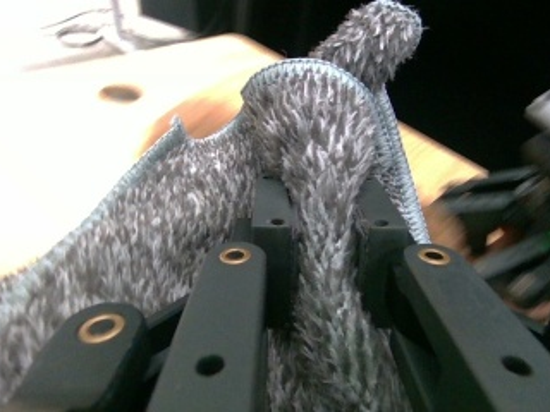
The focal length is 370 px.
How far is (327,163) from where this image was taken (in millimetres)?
95

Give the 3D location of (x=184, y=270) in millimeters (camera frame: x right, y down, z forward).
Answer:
(-28, 20, 116)

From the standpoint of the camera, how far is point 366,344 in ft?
0.260

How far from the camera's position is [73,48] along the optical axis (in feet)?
5.673

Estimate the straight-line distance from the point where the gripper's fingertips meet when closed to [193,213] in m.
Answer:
0.043

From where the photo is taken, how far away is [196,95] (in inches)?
18.28

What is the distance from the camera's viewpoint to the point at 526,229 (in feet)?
0.674

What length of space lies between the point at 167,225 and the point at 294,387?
0.210ft

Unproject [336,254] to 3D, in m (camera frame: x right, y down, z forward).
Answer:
(0.014, 0.011, 0.086)

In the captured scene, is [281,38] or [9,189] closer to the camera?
[9,189]

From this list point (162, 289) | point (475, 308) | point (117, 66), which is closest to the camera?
point (475, 308)

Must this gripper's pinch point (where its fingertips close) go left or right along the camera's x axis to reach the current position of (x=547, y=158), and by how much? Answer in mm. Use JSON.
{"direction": "right", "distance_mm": 121}

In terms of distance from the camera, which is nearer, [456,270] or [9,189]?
[456,270]

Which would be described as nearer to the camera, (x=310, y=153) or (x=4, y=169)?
(x=310, y=153)

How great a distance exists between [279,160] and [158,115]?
35.2 cm

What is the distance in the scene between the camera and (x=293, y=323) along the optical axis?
0.286 feet

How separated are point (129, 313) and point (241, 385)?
0.087 feet

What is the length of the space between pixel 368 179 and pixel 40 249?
262 mm

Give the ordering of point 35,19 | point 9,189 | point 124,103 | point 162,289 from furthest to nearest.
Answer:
point 35,19 > point 124,103 > point 9,189 > point 162,289

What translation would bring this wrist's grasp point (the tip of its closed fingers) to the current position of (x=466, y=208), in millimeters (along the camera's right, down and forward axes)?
(103, -6, 110)

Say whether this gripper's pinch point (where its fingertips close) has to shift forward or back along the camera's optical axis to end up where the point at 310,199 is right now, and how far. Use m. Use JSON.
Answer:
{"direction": "back", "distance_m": 0.021}

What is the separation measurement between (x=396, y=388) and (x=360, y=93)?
2.96 inches

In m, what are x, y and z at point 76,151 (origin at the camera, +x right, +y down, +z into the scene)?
(-0.185, -0.051, 0.356)

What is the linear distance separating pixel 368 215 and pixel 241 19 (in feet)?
5.126

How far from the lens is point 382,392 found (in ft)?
0.249

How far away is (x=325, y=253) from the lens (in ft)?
0.283

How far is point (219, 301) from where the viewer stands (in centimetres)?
6.4
